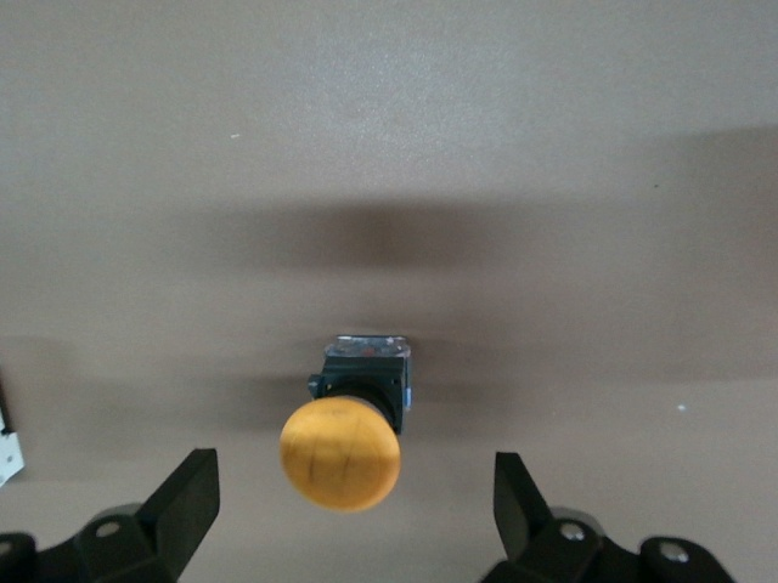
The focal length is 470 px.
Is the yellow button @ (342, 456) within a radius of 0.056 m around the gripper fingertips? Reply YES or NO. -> YES
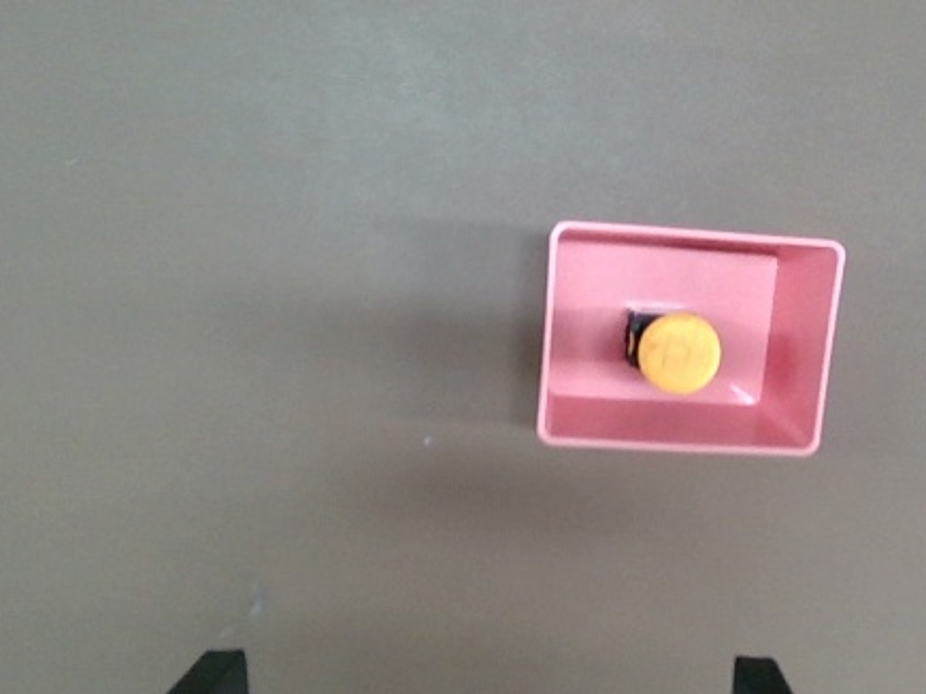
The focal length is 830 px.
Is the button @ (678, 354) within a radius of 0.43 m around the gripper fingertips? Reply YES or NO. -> YES
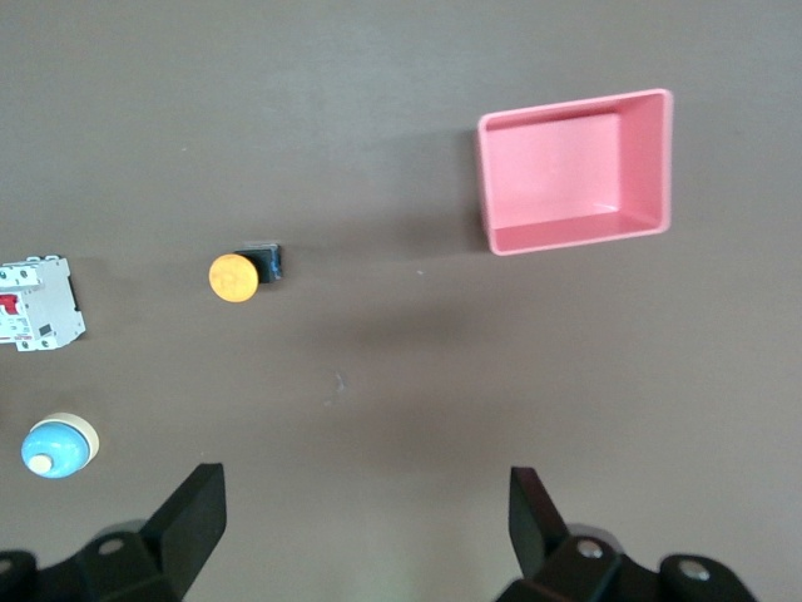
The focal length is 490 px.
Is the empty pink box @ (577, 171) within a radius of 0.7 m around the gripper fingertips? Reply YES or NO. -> YES
